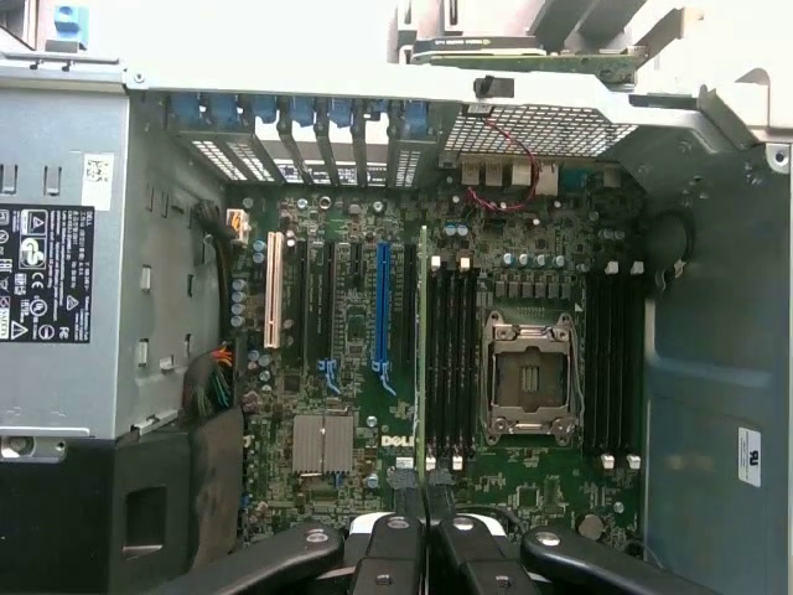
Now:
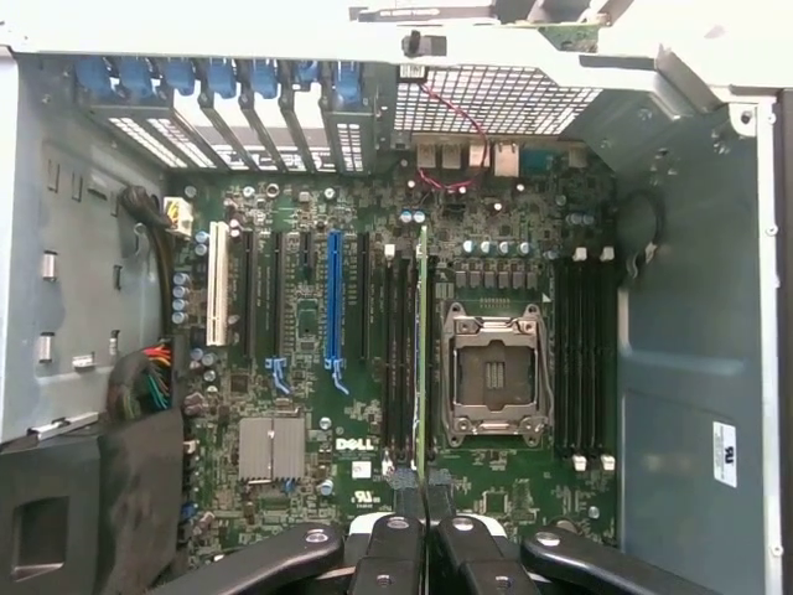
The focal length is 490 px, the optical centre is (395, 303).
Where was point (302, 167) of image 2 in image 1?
[354, 182]
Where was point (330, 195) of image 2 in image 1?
[378, 208]
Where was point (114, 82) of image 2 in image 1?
[201, 110]
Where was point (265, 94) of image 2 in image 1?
[340, 124]
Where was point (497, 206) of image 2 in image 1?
[535, 221]
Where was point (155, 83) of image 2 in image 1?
[239, 111]
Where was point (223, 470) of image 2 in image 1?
[276, 463]
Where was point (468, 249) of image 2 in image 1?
[508, 261]
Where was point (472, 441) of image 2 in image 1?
[508, 440]
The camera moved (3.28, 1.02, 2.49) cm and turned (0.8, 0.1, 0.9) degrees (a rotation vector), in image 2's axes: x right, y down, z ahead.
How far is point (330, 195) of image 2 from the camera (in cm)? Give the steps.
Same point in image 1: (378, 208)
Lens distortion: small
With the camera's turn undone = (378, 208) rotated by (-0.8, -0.1, -0.9) degrees = (376, 215)
Shift in x = 376 − 330 = 46 px
Pixels from centre = 376 − 395 = -19 px
Depth = (focal length × move right − pixels from centre × move ahead) ÷ shift = (490 × 3.28 − (-19) × 2.49) ÷ 46 = (1607.2 − (-47.31)) ÷ 46 = 1654.51 ÷ 46 = 36.0 cm
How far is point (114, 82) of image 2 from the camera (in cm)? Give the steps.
Same point in image 1: (201, 110)
Lens distortion: small
With the camera's turn undone = (201, 110) rotated by (-0.8, -0.1, -0.9) degrees = (198, 121)
Shift in x = 198 − 114 = 84 px
Pixels from centre = 198 − 395 = -197 px
Depth = (focal length × move right − pixels from centre × move ahead) ÷ shift = (490 × 3.28 − (-197) × 2.49) ÷ 84 = (1607.2 − (-490.53)) ÷ 84 = 2097.73 ÷ 84 = 25.0 cm
